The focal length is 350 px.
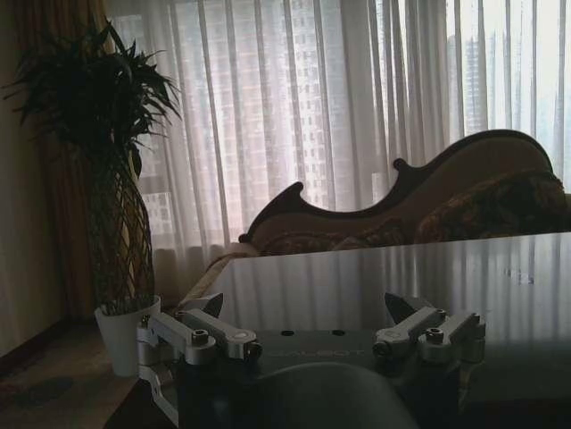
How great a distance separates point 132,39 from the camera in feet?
7.660

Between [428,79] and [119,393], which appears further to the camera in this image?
[428,79]

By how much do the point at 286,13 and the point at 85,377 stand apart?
8.044ft

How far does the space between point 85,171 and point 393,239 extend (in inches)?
76.66

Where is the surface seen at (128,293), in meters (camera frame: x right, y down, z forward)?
(-0.889, 0.420, 1.975)

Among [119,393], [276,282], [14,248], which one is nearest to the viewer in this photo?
[276,282]

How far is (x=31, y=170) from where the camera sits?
2221 mm

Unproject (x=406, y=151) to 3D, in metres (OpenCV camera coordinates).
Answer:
(0.824, -0.464, 2.405)

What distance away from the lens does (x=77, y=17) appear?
2.172 meters

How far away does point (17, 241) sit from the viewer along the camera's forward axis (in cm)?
207.1

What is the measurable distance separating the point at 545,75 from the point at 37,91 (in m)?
2.953

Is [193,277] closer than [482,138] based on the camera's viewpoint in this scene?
No

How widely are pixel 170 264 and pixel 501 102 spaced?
2.566m

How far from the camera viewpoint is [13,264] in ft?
6.662

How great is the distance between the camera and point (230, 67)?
2.336 metres

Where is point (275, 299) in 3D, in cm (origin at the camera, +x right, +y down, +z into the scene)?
(-1.5, 10.6, 46.3)

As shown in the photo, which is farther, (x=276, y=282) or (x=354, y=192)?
(x=354, y=192)

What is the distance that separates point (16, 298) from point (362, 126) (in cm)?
238.6

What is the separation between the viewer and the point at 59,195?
228.6 cm

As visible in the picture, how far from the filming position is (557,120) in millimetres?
2356

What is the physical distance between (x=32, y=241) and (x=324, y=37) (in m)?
2.281

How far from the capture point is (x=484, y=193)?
1594 millimetres

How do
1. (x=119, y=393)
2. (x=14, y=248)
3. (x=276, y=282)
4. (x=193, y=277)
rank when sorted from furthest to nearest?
1. (x=193, y=277)
2. (x=14, y=248)
3. (x=119, y=393)
4. (x=276, y=282)
